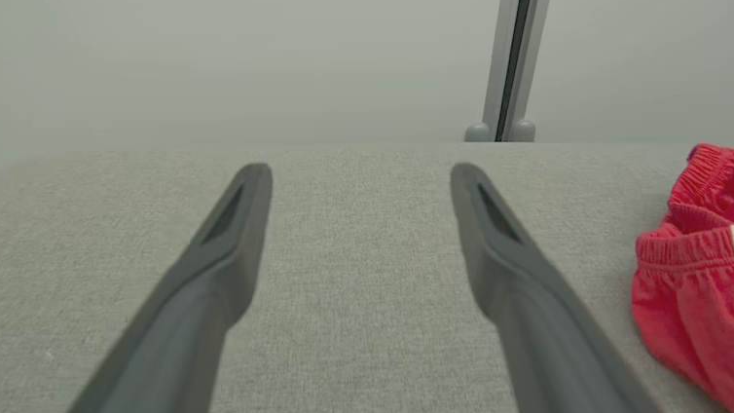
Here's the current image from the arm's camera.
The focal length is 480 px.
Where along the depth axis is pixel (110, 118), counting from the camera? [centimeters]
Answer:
Close to 78.6 centimeters.
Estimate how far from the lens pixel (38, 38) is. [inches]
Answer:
That's 28.0 inches.
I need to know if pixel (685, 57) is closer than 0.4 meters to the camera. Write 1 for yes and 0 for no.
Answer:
0
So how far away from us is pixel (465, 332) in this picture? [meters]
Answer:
Depth: 0.255 meters.
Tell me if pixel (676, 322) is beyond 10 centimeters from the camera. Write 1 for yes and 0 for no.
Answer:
1
